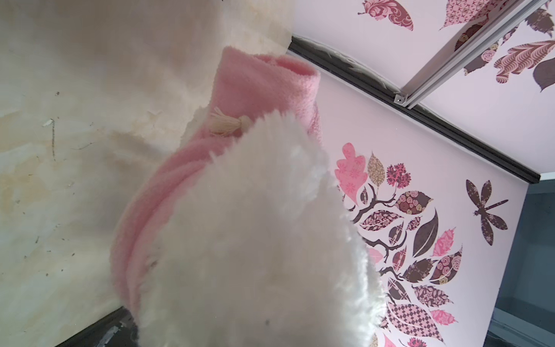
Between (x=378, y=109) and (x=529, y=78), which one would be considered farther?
(x=378, y=109)

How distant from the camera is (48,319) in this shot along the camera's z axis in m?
0.307

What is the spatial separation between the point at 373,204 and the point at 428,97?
14.05 inches

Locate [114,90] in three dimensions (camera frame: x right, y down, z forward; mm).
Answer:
(-143, -69, 247)

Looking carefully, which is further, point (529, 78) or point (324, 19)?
point (324, 19)

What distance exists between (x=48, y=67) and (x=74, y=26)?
0.031 m

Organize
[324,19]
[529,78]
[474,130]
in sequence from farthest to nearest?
1. [474,130]
2. [324,19]
3. [529,78]

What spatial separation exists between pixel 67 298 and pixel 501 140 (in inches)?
42.01

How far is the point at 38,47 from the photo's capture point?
176 mm

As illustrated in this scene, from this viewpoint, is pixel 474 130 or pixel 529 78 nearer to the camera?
pixel 529 78

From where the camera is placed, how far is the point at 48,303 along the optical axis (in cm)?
29.4

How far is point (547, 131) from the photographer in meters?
0.617

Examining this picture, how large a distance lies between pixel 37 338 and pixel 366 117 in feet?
2.749

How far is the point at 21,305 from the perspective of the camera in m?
0.262

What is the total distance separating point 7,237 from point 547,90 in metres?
0.909

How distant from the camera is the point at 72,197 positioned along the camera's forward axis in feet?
0.844

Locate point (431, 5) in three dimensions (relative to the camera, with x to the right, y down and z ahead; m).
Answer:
(0.337, -0.342, 0.527)

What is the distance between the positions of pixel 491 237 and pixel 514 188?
187mm

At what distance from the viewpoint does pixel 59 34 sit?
0.183 meters

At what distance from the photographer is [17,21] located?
0.161 meters

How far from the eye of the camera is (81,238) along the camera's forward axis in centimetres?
29.6

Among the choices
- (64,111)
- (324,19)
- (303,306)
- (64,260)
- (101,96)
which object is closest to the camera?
(303,306)

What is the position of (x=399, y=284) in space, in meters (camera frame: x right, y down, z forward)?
(0.384, 0.324, 0.760)
